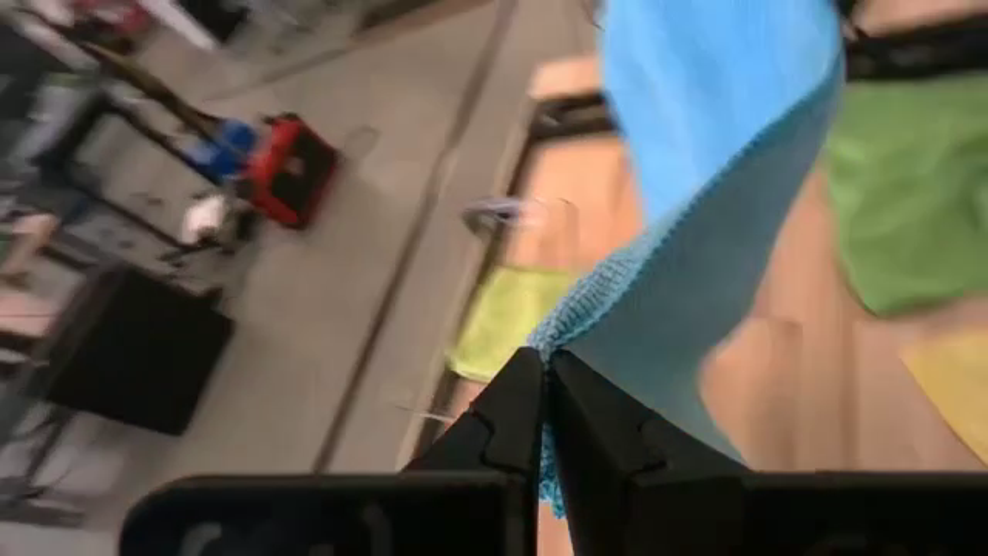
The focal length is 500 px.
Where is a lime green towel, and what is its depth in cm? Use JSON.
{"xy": [519, 294], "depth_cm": 61.2}
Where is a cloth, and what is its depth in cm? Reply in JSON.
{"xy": [906, 141], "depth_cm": 48.6}
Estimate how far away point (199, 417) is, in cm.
229.6
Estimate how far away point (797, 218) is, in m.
0.512
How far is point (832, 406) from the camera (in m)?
0.415
